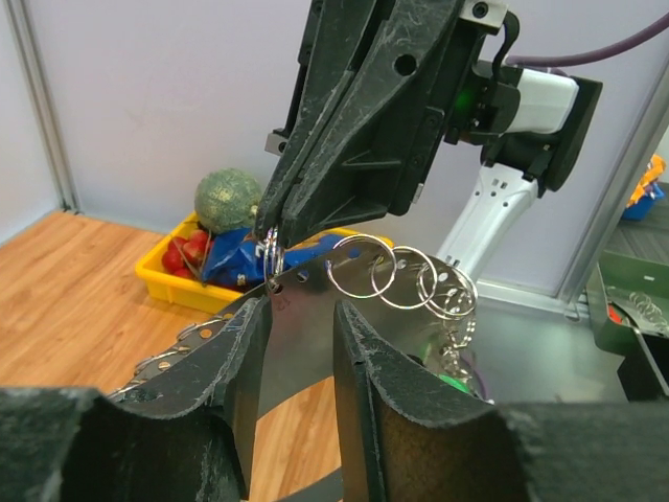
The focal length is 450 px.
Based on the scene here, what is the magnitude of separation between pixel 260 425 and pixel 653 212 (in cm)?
324.2

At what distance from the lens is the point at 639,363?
2.031 ft

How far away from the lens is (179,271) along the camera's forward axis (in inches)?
27.72

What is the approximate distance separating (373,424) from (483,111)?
0.286m

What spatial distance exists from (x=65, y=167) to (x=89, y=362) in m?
0.514

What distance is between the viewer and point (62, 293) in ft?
2.296

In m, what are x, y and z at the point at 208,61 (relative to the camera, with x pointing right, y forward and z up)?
(-0.211, 0.740, 0.317)

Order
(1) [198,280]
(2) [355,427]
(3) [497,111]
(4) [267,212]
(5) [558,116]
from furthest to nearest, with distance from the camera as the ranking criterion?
1. (1) [198,280]
2. (5) [558,116]
3. (3) [497,111]
4. (4) [267,212]
5. (2) [355,427]

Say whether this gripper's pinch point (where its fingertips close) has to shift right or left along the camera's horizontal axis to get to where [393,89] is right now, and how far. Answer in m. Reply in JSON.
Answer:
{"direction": "right", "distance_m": 0.033}

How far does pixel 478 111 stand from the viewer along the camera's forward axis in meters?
0.307

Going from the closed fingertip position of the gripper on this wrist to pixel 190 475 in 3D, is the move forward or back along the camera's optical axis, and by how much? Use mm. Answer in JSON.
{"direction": "back", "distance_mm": 94}

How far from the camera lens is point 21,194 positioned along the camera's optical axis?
0.837 m

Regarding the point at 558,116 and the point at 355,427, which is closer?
the point at 355,427

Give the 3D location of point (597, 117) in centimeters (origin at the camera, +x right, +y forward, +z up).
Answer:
(36.8, 66.1, 18.8)

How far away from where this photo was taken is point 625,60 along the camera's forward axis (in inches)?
24.33

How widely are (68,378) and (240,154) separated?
462mm

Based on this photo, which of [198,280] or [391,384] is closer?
[391,384]

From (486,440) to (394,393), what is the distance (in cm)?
4.1

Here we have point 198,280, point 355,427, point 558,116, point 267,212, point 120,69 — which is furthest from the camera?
point 120,69

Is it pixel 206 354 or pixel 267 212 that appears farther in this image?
pixel 267 212

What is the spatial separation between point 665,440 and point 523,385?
676 millimetres

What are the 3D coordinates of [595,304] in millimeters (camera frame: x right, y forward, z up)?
(427, 771, -89)

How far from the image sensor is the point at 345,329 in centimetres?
11.5

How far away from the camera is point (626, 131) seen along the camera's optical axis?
2.179 feet

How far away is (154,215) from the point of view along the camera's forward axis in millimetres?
934

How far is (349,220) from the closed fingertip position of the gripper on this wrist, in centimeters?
5.3

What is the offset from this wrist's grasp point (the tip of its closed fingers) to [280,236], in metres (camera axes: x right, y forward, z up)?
(-0.005, -0.002, 0.023)
